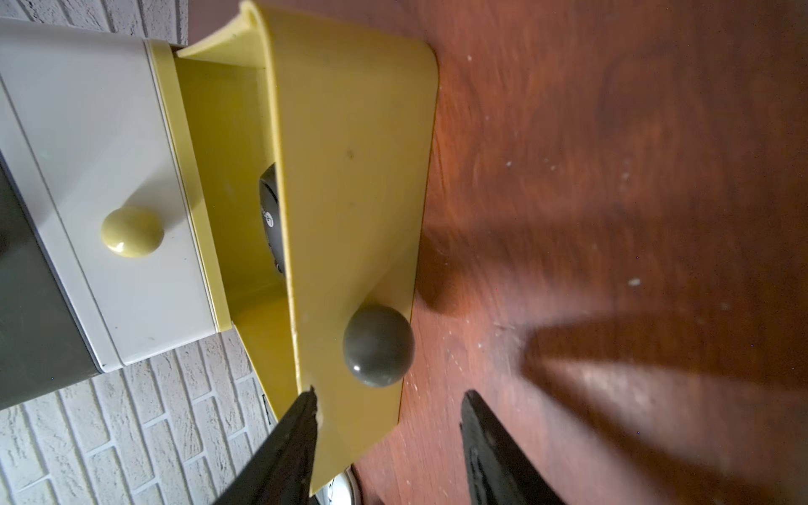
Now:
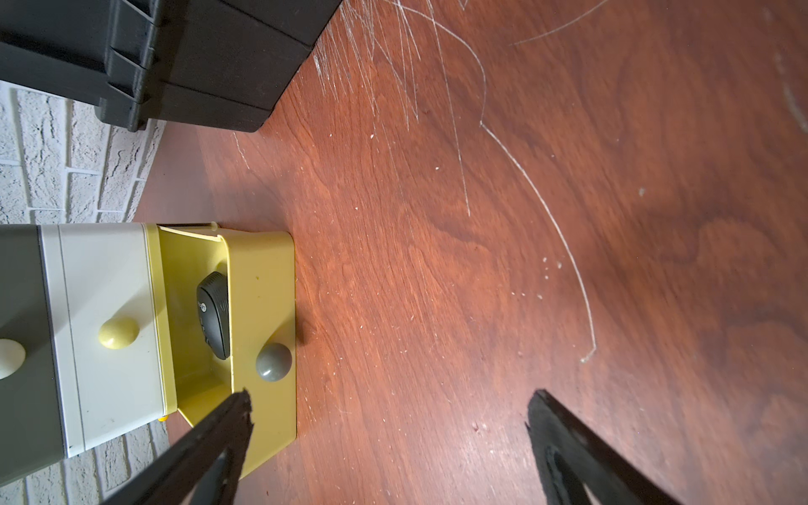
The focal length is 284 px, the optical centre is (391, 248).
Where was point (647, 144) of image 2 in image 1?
out of view
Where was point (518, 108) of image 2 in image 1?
out of view
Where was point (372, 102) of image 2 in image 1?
out of view
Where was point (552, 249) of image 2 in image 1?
out of view
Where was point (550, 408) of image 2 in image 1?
on the gripper
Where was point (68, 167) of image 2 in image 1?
out of view
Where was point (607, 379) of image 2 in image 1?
out of view
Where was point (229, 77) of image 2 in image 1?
out of view
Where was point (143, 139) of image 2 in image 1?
out of view
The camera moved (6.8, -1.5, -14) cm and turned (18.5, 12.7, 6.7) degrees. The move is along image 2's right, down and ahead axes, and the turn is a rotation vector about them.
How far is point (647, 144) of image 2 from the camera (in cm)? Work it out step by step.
Same point in image 1: out of view, so can't triangulate
Estimated depth ≈ 10.1 cm
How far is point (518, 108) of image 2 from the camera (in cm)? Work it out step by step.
Same point in image 1: out of view, so can't triangulate
Estimated depth ≈ 12.7 cm
